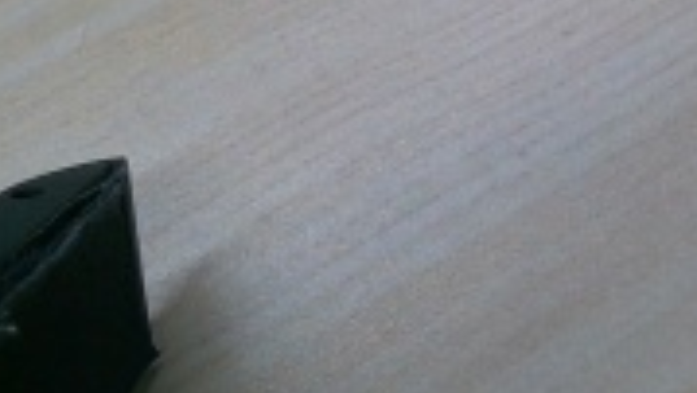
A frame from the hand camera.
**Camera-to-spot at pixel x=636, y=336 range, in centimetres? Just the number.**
9.4

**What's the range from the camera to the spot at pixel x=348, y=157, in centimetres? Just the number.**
10.9

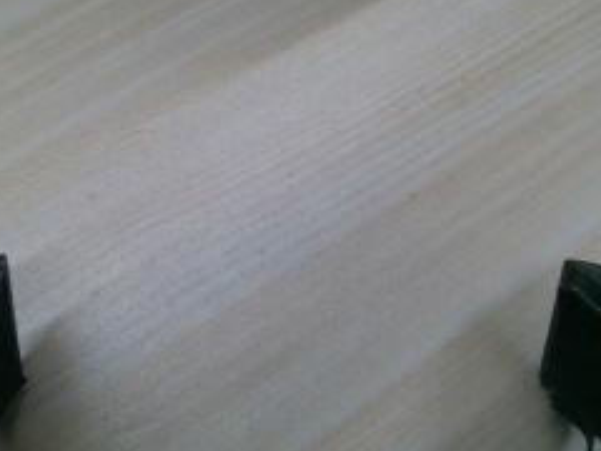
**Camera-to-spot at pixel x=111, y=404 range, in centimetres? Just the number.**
9.0

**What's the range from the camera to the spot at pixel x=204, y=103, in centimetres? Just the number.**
12.3

